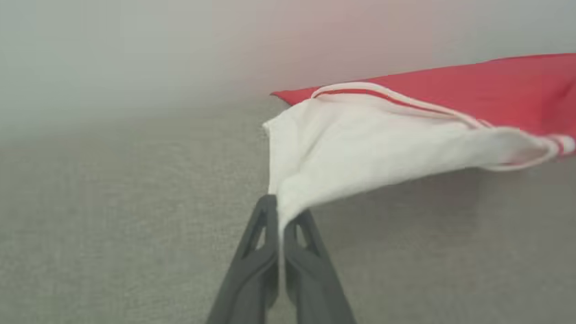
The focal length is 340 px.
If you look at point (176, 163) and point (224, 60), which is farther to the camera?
point (224, 60)

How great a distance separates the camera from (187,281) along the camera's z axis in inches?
7.58

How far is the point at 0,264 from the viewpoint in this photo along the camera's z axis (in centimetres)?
20.7

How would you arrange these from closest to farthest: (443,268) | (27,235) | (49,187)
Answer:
(443,268)
(27,235)
(49,187)

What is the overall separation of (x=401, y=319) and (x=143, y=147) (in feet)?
0.795

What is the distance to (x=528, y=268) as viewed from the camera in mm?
192

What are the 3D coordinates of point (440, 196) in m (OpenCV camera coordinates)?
(0.108, 0.025, 0.234)

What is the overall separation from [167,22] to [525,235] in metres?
0.423

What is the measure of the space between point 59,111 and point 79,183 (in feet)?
0.839

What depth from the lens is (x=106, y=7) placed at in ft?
1.283

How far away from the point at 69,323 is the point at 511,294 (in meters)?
0.246

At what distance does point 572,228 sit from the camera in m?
0.211

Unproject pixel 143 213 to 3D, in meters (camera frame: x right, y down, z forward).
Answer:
(-0.100, 0.036, 0.234)

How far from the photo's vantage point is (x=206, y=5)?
1.361 feet

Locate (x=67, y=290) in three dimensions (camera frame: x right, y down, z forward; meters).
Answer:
(-0.128, 0.074, 0.192)

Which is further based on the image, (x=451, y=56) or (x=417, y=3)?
(x=451, y=56)

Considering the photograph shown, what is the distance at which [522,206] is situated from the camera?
0.226 meters

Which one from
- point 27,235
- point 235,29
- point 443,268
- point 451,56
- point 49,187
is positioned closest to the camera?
point 443,268

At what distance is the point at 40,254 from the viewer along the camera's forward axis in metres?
0.212

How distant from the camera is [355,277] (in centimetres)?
19.1

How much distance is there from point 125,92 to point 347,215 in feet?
1.223

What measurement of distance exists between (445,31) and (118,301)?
54.8 cm

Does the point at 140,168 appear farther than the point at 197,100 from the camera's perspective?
No
